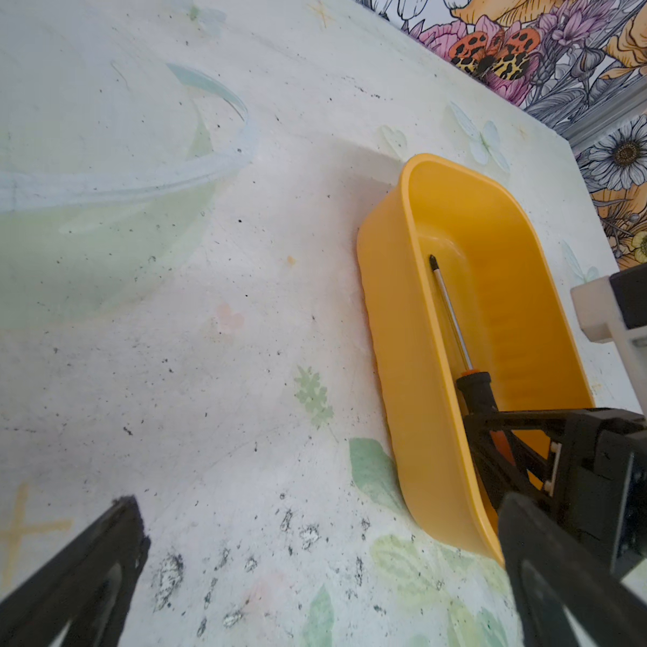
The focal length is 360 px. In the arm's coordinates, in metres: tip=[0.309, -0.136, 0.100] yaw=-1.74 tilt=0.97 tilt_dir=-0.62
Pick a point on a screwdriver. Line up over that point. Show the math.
Screwdriver: pixel (474, 383)
Spot straight below the gripper: (214, 496)
Offset right in the picture ≈ 0.183 m
Offset up in the picture ≈ 0.066 m
Picture right, in the arm's axes = (cos(yaw), sin(yaw)) = (cos(-1.74), sin(-1.74)) = (-0.168, -0.986)
Picture up, in the arm's axes = (-sin(yaw), cos(yaw)) = (0.986, -0.168)
Move = offset right × picture right + offset up × picture up = 0.183 × (-0.168, -0.986) + 0.066 × (0.986, -0.168) = (0.034, -0.192) m
Goal = tip + move = (0.309, -0.136) + (0.034, -0.192) = (0.343, -0.328) m
Distance to move = √(0.034² + (-0.192)²) = 0.195 m
Lined up already (within 0.02 m)? 0.195 ≥ 0.02, so no
